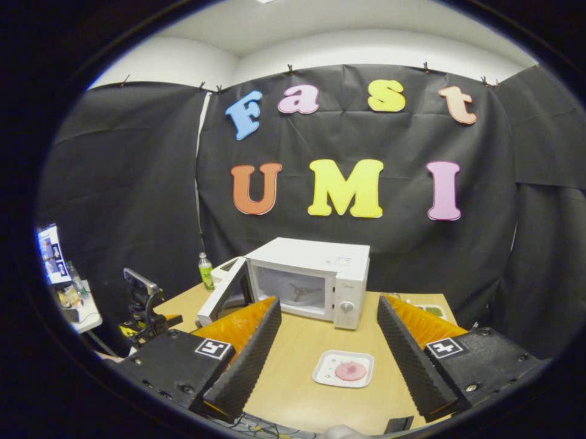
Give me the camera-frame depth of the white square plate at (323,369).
363 millimeters
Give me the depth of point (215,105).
886 millimeters
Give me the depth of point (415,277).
808 millimeters
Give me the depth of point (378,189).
847 millimeters
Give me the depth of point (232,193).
985 millimeters
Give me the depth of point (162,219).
901 millimeters
